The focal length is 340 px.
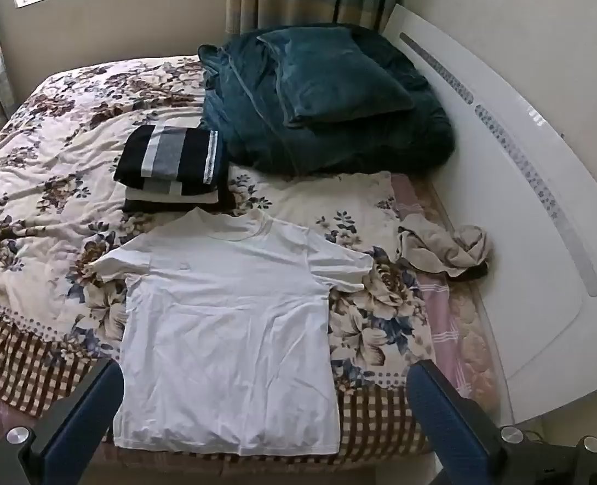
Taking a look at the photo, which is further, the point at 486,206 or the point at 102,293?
the point at 486,206

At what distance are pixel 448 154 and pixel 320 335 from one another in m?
0.830

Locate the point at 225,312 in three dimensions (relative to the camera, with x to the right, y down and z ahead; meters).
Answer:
(-0.166, 0.160, 0.745)

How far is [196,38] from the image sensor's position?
1766 mm

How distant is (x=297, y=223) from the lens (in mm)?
963

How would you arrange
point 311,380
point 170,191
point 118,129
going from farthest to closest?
point 118,129, point 170,191, point 311,380

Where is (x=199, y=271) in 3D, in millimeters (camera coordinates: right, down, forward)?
(-246, 70, 808)

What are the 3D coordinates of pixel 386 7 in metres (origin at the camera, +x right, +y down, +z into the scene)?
(0.544, -1.358, 1.561)

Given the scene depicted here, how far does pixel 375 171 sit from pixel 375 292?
48.6cm

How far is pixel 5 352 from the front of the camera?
0.557m

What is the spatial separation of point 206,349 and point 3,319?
0.573 meters

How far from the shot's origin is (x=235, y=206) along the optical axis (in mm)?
970

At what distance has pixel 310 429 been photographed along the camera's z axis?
0.615 m

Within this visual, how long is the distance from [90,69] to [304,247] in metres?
1.705

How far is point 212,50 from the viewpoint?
4.766 feet

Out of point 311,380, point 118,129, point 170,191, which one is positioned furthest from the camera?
point 118,129

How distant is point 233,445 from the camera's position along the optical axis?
0.564 meters

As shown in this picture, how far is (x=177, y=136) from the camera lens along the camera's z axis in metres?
0.935

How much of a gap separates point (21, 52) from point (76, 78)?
2.589 feet

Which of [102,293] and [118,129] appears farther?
[118,129]

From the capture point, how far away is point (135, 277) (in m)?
0.770

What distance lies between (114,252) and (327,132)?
0.727 metres
